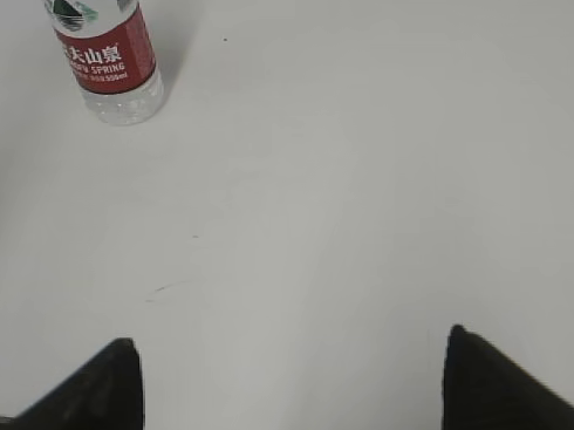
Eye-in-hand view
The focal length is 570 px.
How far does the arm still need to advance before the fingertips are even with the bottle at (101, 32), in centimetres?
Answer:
Approximately 31.3 cm
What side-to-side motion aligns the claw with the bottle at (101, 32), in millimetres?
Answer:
Left: 120 mm
